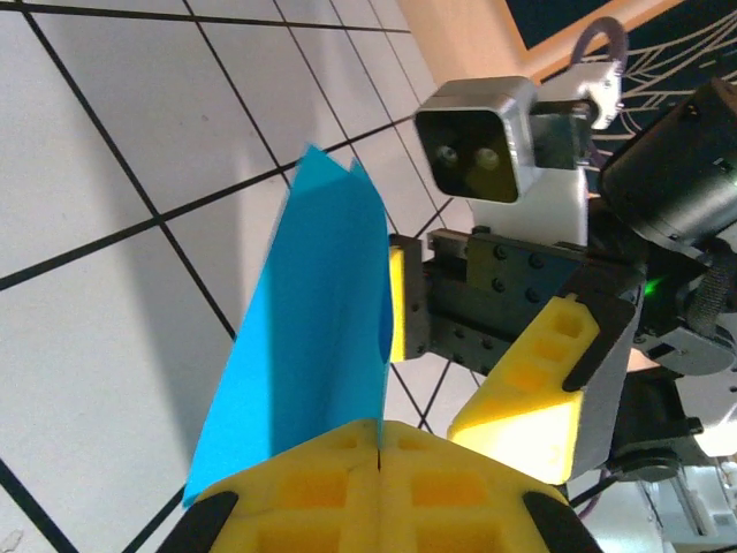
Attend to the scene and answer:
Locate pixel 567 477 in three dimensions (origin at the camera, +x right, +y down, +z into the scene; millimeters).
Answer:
(60, 60, 136)

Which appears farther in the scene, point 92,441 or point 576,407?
point 92,441

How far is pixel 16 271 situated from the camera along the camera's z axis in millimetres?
157

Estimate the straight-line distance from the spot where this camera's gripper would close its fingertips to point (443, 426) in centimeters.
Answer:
27.5

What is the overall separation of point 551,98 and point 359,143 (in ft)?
0.792

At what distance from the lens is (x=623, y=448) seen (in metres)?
0.383

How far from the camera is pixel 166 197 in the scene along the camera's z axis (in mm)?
215

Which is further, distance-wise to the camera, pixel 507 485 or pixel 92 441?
pixel 92 441

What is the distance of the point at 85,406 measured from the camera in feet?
0.528

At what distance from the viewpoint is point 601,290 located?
155 mm

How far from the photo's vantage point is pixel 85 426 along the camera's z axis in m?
0.159

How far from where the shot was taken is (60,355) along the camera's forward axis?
16.0 cm

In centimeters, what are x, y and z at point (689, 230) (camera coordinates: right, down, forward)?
(13.7, -2.0, 19.1)

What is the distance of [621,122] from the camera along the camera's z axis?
60.0cm

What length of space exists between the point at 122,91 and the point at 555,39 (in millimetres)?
569

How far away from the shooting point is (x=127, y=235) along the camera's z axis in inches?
7.61

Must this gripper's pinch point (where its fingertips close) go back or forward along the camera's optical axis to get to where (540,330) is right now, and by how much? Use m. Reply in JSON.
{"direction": "forward", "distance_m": 0.054}

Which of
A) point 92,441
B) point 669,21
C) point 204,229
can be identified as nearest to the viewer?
point 92,441

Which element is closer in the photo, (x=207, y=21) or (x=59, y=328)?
(x=59, y=328)

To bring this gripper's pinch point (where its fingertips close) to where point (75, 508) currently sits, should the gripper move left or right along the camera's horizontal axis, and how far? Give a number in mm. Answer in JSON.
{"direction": "left", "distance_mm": 98}

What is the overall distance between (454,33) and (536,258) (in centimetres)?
56.0

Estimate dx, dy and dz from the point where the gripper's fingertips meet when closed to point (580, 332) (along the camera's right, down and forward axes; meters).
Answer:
(0.066, -0.017, 0.049)

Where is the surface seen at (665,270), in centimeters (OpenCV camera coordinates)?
(14.3, -0.4, 21.7)

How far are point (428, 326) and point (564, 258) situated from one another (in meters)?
0.078

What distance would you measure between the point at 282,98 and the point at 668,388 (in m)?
0.385

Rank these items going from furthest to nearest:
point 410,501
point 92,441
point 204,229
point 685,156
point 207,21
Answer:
point 207,21 → point 204,229 → point 685,156 → point 92,441 → point 410,501
